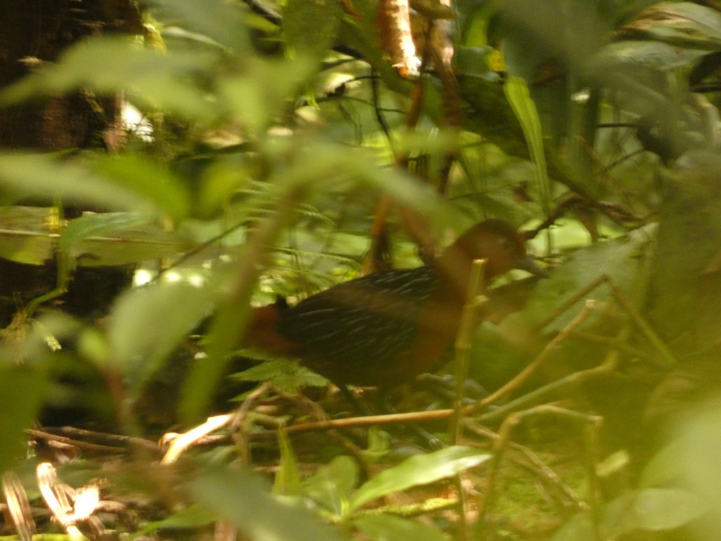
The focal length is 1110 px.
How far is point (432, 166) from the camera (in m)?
0.700
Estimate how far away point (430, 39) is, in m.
0.632
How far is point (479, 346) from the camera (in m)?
0.736
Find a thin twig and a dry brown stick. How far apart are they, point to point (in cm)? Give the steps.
Thin twig: at (540, 357), depth ≈ 50.2 cm
Dry brown stick: at (362, 422), depth ≈ 53.4 cm
Offset in the image plane ≈ 8.7 cm
Depth offset = 53.4 − 50.2 = 3.2 cm
Distance = √(offset in the image plane² + depth offset²) = √(8.7² + 3.2²) = 9.3 cm
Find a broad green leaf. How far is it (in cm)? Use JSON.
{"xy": [418, 472], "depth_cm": 40.7}
